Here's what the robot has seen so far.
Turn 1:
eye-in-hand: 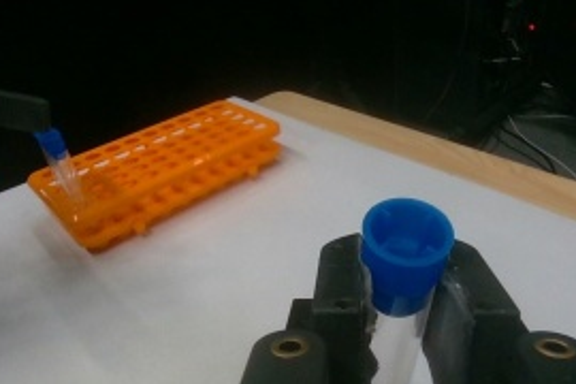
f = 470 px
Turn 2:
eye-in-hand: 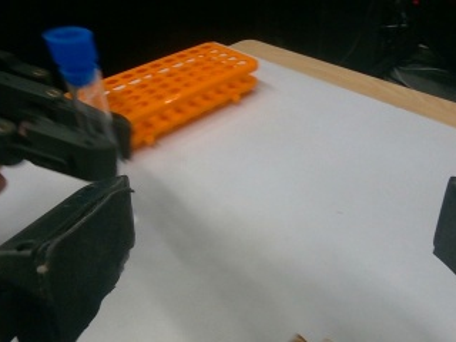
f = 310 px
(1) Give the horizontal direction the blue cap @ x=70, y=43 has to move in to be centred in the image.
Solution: right
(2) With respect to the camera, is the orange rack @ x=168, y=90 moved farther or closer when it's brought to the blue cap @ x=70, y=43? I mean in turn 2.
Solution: closer
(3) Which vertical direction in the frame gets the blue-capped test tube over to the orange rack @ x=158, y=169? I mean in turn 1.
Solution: up
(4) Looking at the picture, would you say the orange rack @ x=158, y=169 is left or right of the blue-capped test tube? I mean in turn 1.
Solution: left
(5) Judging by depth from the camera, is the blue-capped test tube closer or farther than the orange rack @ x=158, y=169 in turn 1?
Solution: closer
